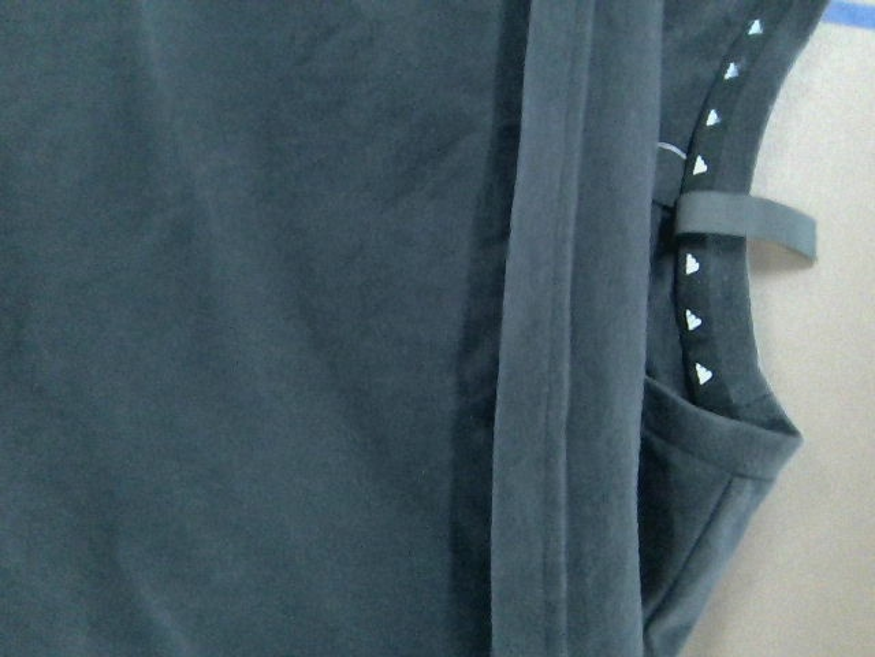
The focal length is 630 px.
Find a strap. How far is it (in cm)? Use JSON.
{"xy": [706, 211], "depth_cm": 21.4}
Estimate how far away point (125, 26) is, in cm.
23.8
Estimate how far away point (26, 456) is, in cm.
20.1
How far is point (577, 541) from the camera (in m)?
0.190
